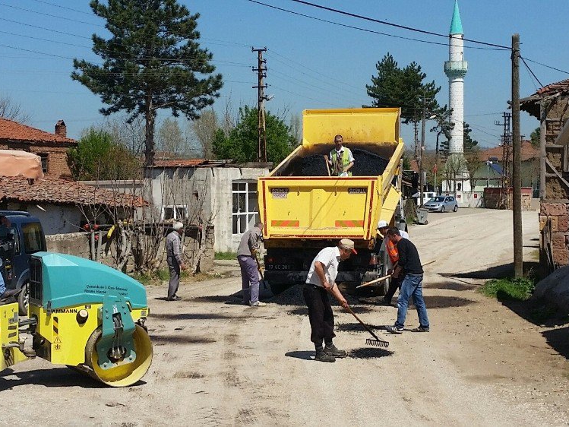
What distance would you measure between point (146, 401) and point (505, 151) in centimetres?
6886

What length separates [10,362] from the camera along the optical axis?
27.8 feet

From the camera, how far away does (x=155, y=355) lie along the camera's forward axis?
35.5ft

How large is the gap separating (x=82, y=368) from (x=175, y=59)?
36409 mm

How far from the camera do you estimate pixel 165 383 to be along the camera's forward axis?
9.14 metres

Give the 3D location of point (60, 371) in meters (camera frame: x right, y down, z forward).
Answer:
(-2.65, 1.87, 9.71)

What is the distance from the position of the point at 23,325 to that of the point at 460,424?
4.59m

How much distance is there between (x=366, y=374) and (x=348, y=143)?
9090mm

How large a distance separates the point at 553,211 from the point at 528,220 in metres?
29.4

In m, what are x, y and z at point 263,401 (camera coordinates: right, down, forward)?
(-0.22, 1.90, 8.34)

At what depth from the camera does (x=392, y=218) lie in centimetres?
1648

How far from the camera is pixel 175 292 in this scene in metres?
17.2

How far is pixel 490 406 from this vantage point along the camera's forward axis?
8.27m

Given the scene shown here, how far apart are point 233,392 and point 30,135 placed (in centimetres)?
3945

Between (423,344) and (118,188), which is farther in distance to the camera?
(118,188)

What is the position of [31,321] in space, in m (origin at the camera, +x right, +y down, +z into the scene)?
(-2.69, 1.15, 8.72)

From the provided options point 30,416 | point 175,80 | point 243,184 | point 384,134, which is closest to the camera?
point 30,416

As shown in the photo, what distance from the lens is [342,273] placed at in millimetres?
15507

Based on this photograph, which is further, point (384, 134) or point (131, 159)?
point (131, 159)

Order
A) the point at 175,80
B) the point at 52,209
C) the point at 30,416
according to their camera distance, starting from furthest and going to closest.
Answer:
the point at 175,80
the point at 52,209
the point at 30,416

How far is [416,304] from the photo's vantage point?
12.8m

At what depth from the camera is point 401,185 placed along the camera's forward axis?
61.3 feet

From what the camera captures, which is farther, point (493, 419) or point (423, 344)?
point (423, 344)
